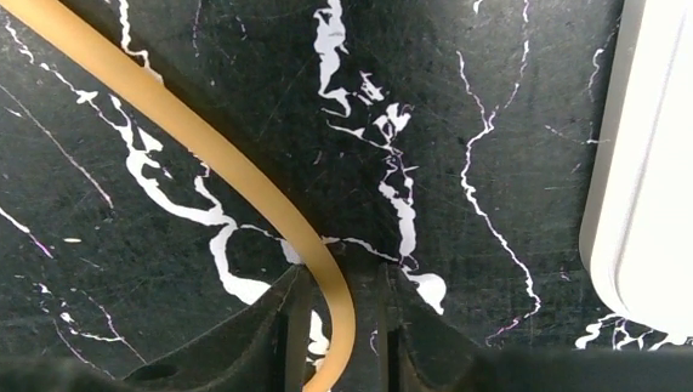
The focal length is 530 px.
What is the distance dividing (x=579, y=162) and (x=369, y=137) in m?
0.051

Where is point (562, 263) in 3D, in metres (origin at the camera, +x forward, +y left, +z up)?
(0.145, -0.061, -0.019)

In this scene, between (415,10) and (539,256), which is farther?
(539,256)

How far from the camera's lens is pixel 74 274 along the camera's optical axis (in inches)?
6.09

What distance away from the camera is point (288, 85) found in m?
0.114

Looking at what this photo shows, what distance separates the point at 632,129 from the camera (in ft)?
0.357

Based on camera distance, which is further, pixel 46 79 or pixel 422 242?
pixel 422 242

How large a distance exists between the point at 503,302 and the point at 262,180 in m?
0.081

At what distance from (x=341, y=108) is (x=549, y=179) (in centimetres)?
5.4

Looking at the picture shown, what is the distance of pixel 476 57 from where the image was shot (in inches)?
4.27

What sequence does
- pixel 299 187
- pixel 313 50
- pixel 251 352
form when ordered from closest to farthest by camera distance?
pixel 251 352 < pixel 313 50 < pixel 299 187

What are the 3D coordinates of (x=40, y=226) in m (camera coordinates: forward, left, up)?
(0.143, 0.082, -0.008)

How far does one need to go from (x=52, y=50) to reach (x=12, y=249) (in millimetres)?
67

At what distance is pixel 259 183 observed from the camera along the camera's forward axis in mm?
128

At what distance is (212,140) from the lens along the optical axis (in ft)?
0.398

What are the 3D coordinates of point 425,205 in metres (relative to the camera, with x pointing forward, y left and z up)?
(0.134, -0.020, -0.003)

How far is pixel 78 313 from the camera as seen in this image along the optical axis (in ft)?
0.544

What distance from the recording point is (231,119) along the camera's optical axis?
0.395ft

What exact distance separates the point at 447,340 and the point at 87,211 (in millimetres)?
101

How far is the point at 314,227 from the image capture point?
14.0cm

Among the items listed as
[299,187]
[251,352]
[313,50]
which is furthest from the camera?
[299,187]

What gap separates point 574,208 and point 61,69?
124mm

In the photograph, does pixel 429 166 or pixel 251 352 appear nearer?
pixel 251 352
